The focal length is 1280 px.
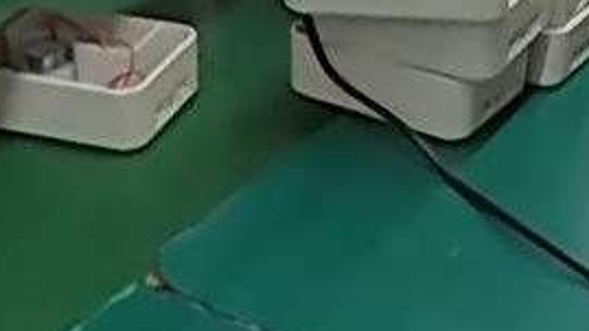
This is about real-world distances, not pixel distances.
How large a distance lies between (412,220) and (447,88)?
89 mm

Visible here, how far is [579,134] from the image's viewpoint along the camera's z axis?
0.82m

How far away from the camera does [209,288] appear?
2.042 feet

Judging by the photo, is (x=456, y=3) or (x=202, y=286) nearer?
(x=202, y=286)

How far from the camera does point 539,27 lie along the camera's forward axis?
2.590 feet

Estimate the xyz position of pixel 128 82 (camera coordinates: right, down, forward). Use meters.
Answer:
(-0.097, -0.049, 0.755)

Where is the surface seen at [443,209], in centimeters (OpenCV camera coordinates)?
(8.0, 2.4, 68.8)

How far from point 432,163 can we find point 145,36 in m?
0.22

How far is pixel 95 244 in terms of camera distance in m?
0.75

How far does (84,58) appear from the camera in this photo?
0.80 m

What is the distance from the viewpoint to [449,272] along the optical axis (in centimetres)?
64.6

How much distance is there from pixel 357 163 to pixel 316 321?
0.16m

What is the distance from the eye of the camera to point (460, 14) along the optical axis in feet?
2.28

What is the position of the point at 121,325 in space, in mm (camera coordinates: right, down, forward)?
(-79, 74, 602)

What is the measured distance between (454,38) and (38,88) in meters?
0.25

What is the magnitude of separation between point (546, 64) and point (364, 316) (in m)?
0.27

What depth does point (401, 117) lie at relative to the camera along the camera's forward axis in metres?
0.75

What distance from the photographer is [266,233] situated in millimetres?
671

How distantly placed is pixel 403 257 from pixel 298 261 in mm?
56
